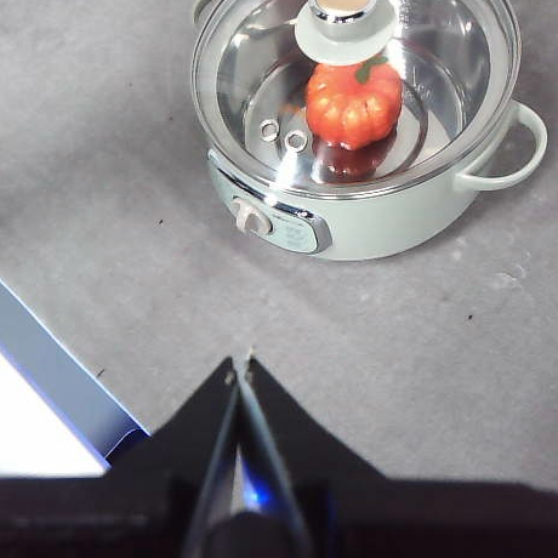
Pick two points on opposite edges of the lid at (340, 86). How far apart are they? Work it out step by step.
Physical span ≈ 23.0 cm
Edge pixels: (193, 86), (513, 86)
Apparent span = 513 - 193 = 320 px
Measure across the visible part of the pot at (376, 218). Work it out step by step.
Physical span ≈ 24.3 cm
Edge pixels: (198, 118), (542, 118)
Apparent span = 542 - 198 = 344 px
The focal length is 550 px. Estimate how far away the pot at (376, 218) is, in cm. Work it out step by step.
Distance from the camera = focal length · physical span / apparent span = 550 · 24.3 / 344 = 38.9 cm
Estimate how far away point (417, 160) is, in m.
0.482
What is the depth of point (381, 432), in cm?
44.1
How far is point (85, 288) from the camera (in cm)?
53.9
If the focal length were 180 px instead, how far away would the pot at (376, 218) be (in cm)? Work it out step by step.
Distance from the camera = focal length · physical span / apparent span = 180 · 24.3 / 344 = 12.7 cm
